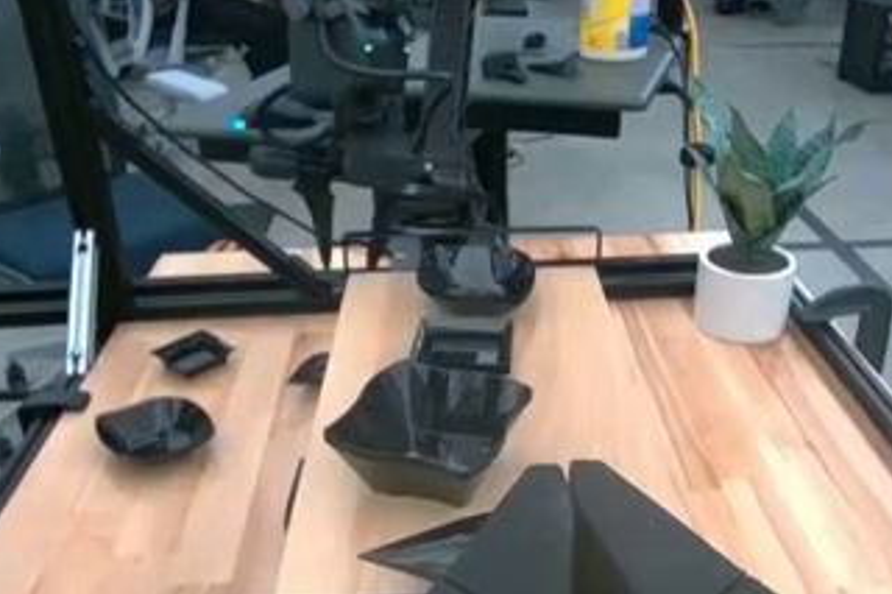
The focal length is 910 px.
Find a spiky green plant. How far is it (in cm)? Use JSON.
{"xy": [765, 177], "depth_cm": 82.6}
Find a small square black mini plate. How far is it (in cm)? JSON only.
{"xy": [444, 344], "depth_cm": 57.7}
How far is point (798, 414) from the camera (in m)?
0.797
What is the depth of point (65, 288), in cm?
98.6
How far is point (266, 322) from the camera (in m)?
0.970
